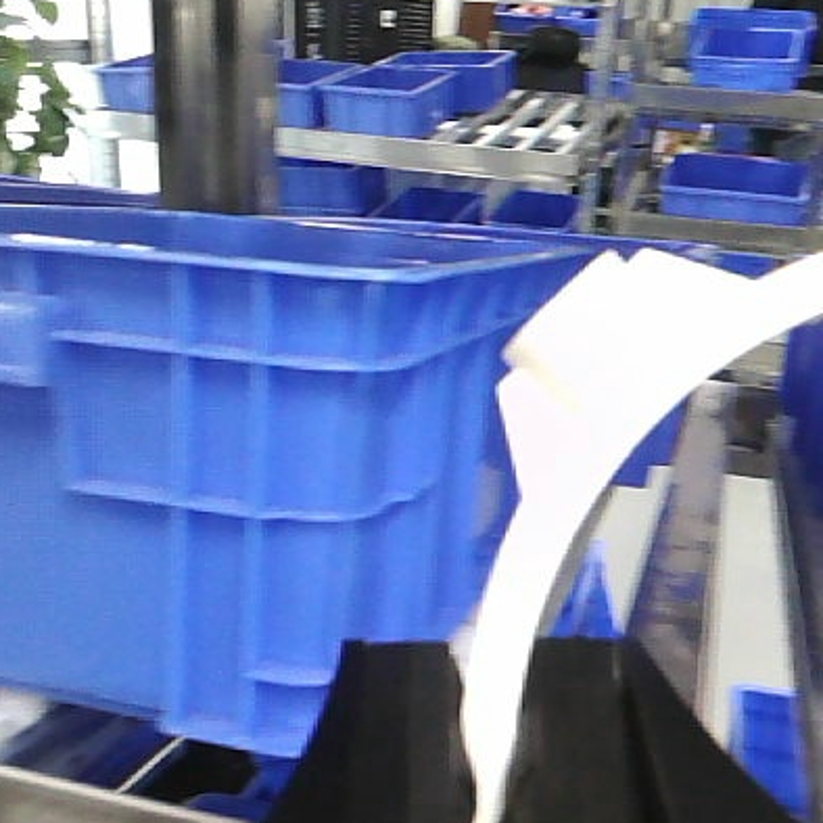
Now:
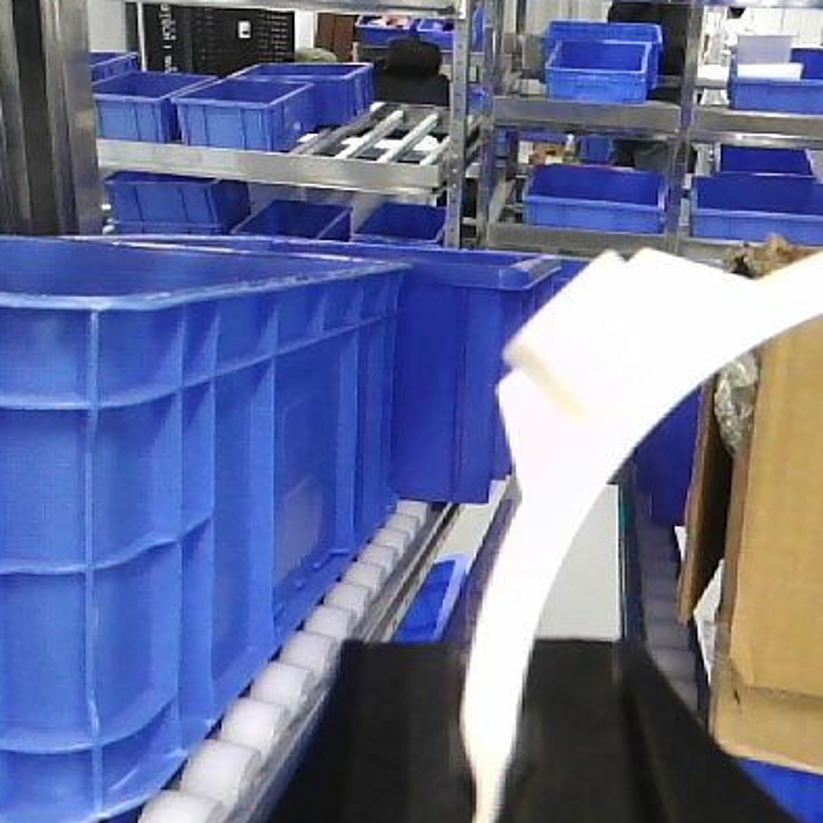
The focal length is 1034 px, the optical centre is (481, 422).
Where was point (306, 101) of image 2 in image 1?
[448, 89]
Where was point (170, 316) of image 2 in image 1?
[424, 290]
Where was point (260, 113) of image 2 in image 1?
[403, 101]
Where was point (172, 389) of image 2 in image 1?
[421, 358]
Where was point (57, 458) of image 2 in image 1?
[326, 416]
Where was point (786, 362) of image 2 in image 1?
out of view
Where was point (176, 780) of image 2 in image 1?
hidden
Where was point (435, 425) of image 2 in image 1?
hidden
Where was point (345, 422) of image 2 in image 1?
hidden
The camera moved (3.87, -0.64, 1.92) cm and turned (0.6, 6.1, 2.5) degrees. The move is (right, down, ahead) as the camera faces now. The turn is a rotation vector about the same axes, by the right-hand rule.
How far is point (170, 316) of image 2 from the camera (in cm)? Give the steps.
Same point in image 1: (424, 290)
Lens distortion: small
Without the rotation = (424, 290) rotated by (-0.6, -6.1, -2.5) degrees = (307, 305)
Parallax in x = 307 - 170 = 137 px
Pixels from centre = 307 - 481 = -174 px
Depth = (focal length * move right - pixels from centre * move ahead) / parallax = (1034 * 3.87 - (-174) * 1.92) / 137 = (4001.58 - (-334.08)) / 137 = 4335.66 / 137 = 31.6 cm
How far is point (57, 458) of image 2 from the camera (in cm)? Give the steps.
Same point in image 1: (326, 416)
Lens distortion: small
Without the rotation = (326, 416) rotated by (-0.6, -6.1, -2.5) degrees = (211, 436)
Parallax in x = 211 - 57 = 154 px
Pixels from centre = 211 - 481 = -270 px
Depth = (focal length * move right - pixels from centre * move ahead) / parallax = (1034 * 3.87 - (-270) * 1.92) / 154 = (4001.58 - (-518.4)) / 154 = 4519.98 / 154 = 29.4 cm
